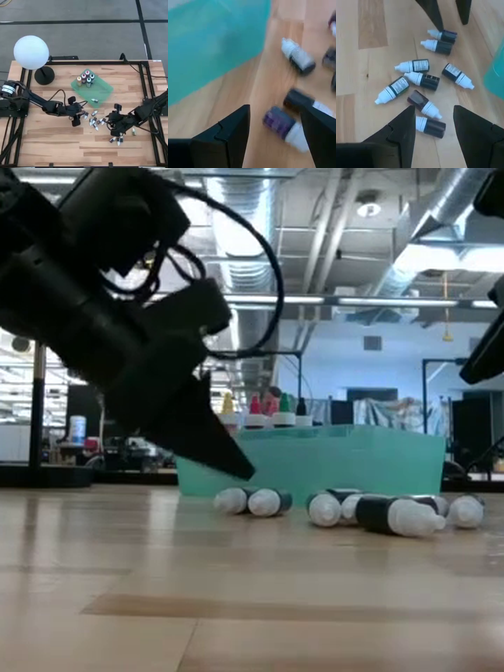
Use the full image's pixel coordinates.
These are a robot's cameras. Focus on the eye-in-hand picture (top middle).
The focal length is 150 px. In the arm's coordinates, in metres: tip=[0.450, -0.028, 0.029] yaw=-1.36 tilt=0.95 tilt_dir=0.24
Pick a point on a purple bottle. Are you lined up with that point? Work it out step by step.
Purple bottle: at (281, 123)
Going straight down, the gripper lands at: (276, 118)
Gap right in the picture ≈ 0.004 m
Gap up in the picture ≈ -0.005 m
Picture right, in the arm's axes = (cos(yaw), sin(yaw)) = (cos(-1.36), sin(-1.36)) = (0.209, -0.978)
Picture up, in the arm's axes = (-sin(yaw), cos(yaw)) = (0.978, 0.209)
Move = gap right × picture right + gap up × picture up = 0.004 × (0.209, -0.978) + (-0.005) × (0.978, 0.209) = (-0.004, -0.005) m
Target = tip + move = (0.450, -0.028) + (-0.004, -0.005) = (0.446, -0.033) m
Length of the move = √((-0.004)² + (-0.005)²) = 0.006 m
Lined up (within 0.02 m)? 0.006 < 0.02, so yes
